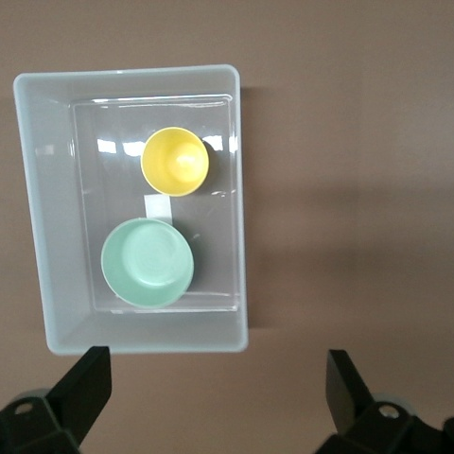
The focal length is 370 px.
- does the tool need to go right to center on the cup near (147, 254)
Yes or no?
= no
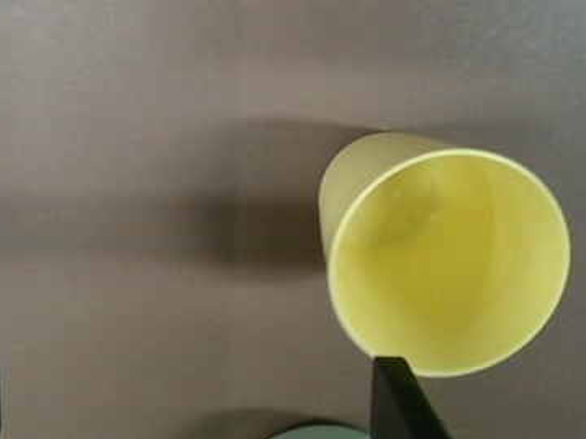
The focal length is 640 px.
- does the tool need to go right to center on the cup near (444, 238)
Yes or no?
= yes
